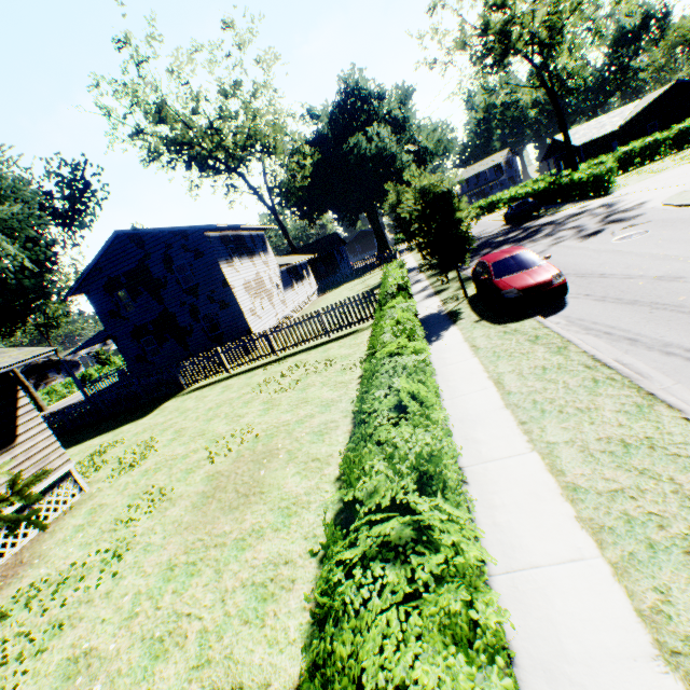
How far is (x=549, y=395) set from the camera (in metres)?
6.24

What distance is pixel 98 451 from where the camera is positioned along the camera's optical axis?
15.0 meters

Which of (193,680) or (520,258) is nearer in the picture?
(193,680)

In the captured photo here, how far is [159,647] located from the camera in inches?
183

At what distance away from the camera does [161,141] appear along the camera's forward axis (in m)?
38.6

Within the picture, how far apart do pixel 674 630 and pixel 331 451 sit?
5644mm

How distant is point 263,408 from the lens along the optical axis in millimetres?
11984

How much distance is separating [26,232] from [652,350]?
3206cm

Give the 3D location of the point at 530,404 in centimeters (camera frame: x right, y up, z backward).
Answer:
(334, -107, -619)

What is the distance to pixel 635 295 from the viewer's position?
8789 millimetres

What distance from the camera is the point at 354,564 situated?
2.93m

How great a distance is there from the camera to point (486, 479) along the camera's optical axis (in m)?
5.01

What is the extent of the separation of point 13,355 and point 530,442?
13.3 metres

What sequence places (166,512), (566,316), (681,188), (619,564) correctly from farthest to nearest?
1. (681,188)
2. (566,316)
3. (166,512)
4. (619,564)

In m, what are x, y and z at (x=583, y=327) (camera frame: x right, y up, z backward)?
(5.79, 0.43, -8.36)

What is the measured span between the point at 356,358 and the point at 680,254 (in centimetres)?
1035

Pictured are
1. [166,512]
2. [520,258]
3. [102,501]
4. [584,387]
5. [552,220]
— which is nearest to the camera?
[584,387]

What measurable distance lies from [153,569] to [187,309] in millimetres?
19472

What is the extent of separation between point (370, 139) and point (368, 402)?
54.1m

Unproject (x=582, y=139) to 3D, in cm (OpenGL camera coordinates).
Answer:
(2903, 2508, -4212)

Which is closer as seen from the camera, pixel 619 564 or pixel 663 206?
pixel 619 564

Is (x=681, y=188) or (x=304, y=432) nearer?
(x=304, y=432)

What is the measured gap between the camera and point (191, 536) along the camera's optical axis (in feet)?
22.0
